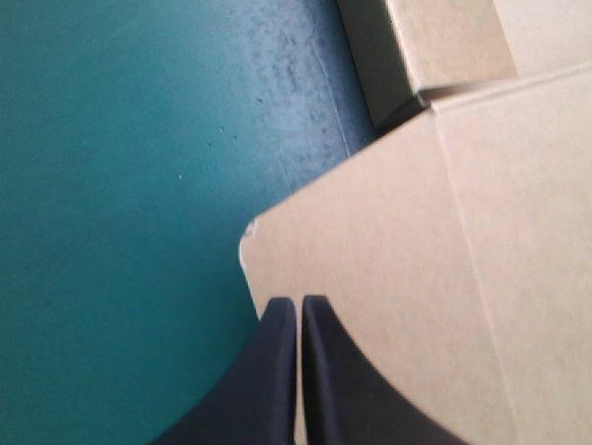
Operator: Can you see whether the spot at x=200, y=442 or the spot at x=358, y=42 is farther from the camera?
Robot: The spot at x=358, y=42.
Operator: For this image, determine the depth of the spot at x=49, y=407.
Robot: 12.0 inches.
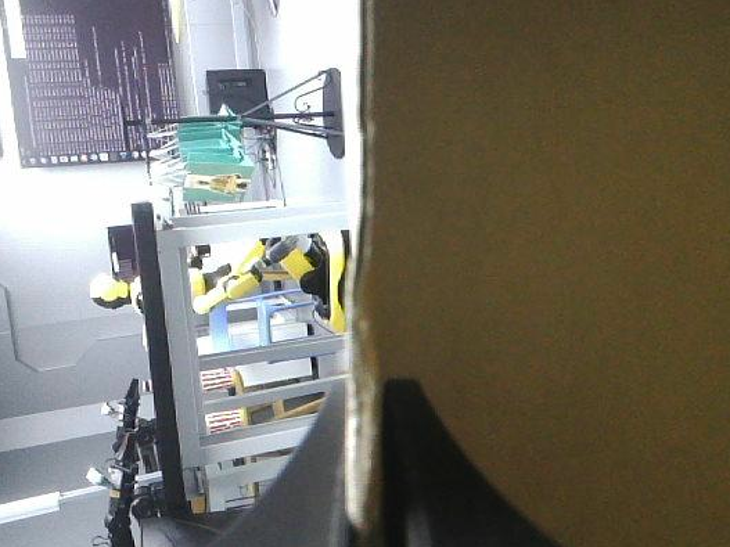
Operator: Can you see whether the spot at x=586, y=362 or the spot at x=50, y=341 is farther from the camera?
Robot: The spot at x=50, y=341.
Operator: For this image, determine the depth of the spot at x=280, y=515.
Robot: 3.0 inches.
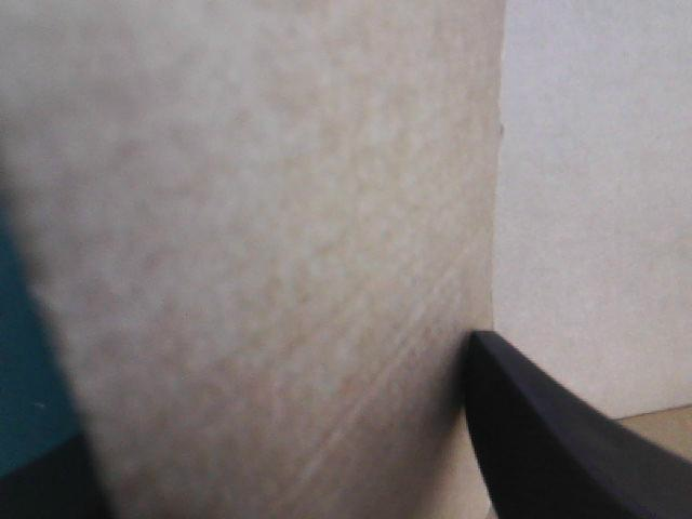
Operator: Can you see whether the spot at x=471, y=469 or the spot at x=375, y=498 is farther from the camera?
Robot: The spot at x=471, y=469.
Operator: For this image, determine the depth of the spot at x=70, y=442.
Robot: 3.0 inches.
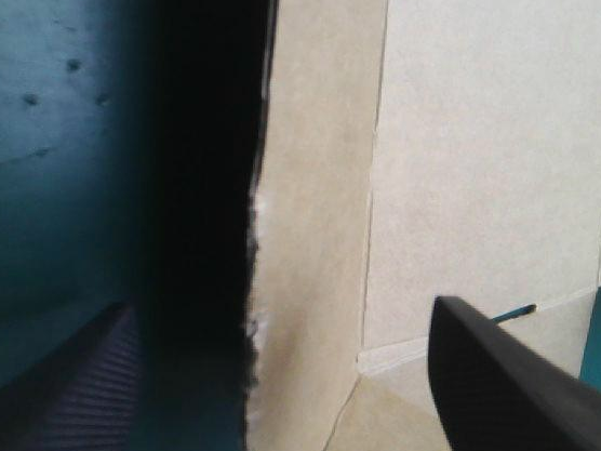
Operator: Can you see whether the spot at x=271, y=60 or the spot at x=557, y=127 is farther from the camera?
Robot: The spot at x=557, y=127.
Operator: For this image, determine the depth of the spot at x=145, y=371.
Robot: 6.5 inches.
